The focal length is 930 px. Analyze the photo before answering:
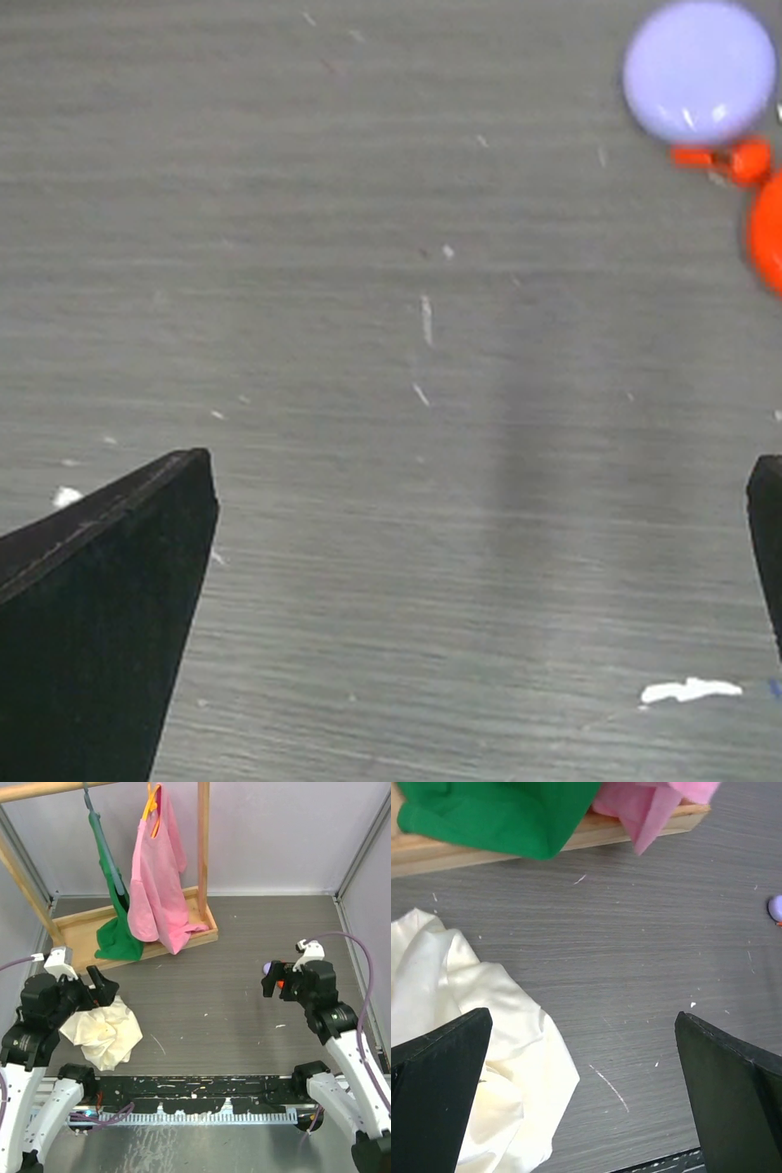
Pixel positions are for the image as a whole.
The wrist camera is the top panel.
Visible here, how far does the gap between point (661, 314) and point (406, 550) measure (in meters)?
0.118

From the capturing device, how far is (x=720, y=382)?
294 mm

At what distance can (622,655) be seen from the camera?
0.297 metres

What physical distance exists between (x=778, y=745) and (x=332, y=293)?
0.211 meters

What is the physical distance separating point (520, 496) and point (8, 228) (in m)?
0.231

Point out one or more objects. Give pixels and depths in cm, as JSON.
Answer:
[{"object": "lavender charging case", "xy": [699, 70], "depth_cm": 28.5}, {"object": "bare worktop", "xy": [221, 329], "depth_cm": 35.1}]

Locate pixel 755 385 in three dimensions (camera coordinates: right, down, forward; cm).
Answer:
(11.8, -0.2, 29.1)

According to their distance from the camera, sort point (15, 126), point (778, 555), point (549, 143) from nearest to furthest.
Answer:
point (778, 555), point (549, 143), point (15, 126)

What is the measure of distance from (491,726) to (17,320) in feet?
0.776

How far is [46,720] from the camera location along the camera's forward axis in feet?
0.331

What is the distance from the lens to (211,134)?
0.360 m

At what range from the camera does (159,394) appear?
35.7cm

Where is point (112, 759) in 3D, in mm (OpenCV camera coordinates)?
(-33, 44, 117)

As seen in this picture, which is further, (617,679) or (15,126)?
(15,126)

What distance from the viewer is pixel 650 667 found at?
0.293 metres

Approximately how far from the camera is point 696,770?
0.939 ft

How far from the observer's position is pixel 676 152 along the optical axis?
11.77 inches

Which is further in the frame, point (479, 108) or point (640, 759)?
point (479, 108)
